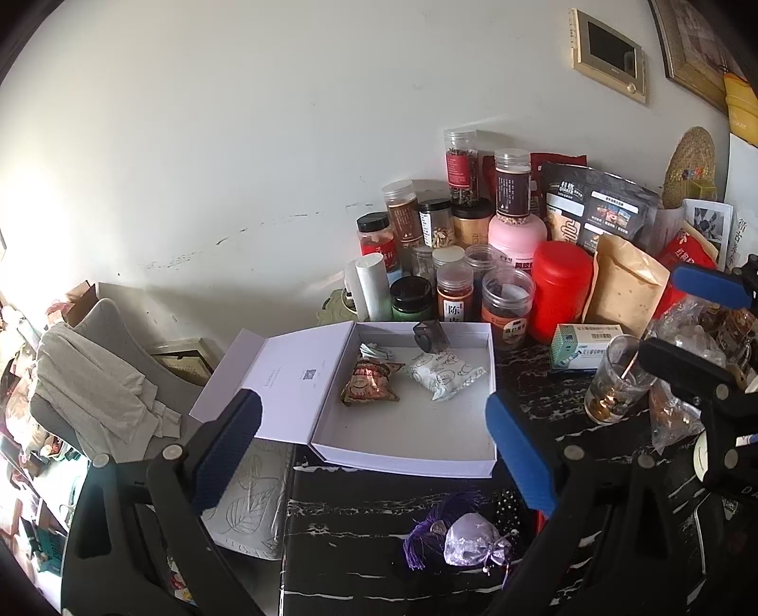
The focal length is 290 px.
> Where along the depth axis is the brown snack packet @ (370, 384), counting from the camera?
0.411 metres
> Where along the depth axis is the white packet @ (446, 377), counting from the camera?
0.386 metres
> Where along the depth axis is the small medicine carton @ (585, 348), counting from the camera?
0.345 metres
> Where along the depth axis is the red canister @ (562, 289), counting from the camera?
0.364 metres
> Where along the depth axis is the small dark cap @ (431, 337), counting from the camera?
0.421 metres
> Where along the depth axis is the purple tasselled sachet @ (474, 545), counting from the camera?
0.209 metres
